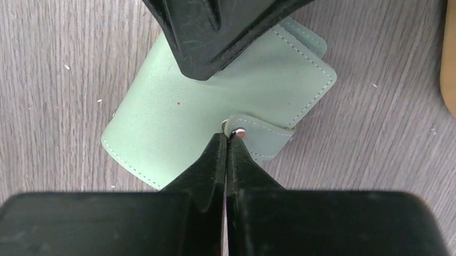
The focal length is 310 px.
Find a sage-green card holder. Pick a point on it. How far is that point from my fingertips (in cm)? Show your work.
Where the fingertips would meet: pixel (225, 140), depth ~ 14.9 cm
Sage-green card holder: pixel (263, 92), depth ~ 14.5 cm
Forward = object depth - fingertip depth = 14.5 - 14.9 = -0.4 cm
Right of the fingertips ~ 1.8 cm
Down from the fingertips ~ -2.3 cm
Total distance = sqrt(forward**2 + right**2 + down**2) = sqrt((-0.4)**2 + 1.8**2 + (-2.3)**2) = 2.9 cm
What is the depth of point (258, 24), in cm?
9.3
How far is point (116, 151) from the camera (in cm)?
15.8
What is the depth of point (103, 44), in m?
0.155
